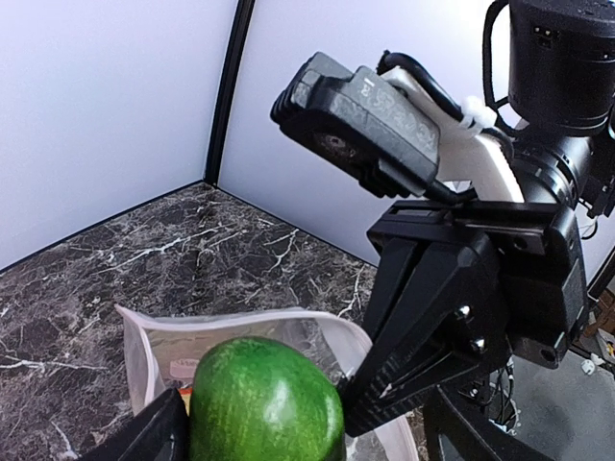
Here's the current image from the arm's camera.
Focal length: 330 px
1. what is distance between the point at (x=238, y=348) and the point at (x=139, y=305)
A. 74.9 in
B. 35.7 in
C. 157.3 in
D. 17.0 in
D
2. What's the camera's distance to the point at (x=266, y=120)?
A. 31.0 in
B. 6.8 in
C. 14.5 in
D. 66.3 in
A
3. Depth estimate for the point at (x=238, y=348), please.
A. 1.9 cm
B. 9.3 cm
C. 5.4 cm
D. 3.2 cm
B
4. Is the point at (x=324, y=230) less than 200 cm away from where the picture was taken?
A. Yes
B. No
A
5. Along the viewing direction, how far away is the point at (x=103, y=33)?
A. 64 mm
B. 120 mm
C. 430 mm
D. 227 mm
C
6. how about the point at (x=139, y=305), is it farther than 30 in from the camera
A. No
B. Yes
A
